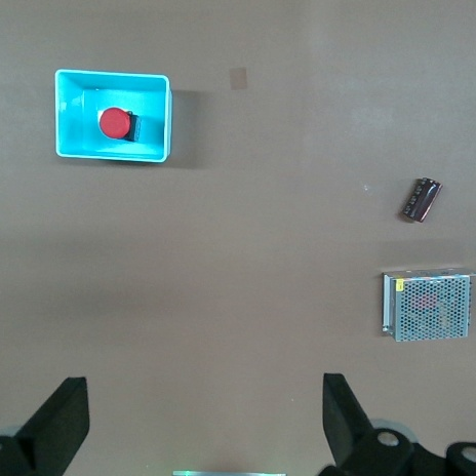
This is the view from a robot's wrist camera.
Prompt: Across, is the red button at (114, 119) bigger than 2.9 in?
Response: no

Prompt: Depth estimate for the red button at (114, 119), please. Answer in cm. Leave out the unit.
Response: 49.7

